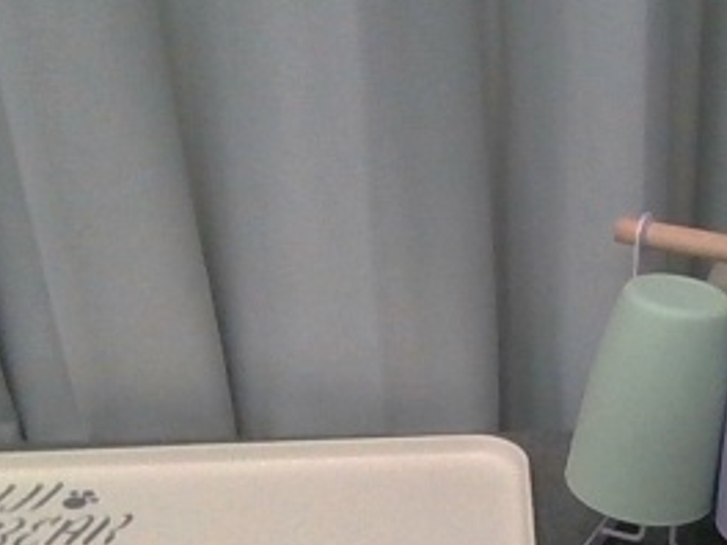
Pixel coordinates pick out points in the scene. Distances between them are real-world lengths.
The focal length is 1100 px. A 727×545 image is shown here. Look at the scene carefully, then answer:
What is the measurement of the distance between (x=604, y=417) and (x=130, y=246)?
1.043 ft

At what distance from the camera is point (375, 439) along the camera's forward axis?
0.71 meters

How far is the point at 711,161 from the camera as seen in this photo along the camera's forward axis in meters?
0.69

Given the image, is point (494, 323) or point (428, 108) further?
point (494, 323)

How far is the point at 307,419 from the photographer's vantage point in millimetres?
747

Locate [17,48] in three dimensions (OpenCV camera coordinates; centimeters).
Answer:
(-18.1, -11.7, 64.3)

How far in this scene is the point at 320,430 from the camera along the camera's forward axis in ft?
2.46

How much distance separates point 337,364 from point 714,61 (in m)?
0.30

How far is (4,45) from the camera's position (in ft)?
2.11

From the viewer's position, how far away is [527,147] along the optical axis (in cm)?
67.5

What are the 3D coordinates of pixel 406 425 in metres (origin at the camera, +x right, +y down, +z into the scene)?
(0.029, 0.102, 0.729)

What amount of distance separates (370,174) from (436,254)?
0.211ft

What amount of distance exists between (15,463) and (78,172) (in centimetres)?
19.8

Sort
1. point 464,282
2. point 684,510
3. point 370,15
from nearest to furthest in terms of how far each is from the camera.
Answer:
point 684,510 → point 370,15 → point 464,282

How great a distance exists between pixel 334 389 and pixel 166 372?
0.352 feet

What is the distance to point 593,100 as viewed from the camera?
25.48 inches

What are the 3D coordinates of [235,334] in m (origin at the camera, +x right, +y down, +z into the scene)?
(-0.082, 0.042, 0.739)

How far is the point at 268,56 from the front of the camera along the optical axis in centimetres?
65.0

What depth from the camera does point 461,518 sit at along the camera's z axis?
637 mm

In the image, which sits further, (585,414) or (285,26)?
(285,26)

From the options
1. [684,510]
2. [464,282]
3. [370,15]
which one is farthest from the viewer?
[464,282]

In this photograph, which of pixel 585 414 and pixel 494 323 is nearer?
pixel 585 414

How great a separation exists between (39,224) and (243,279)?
121mm
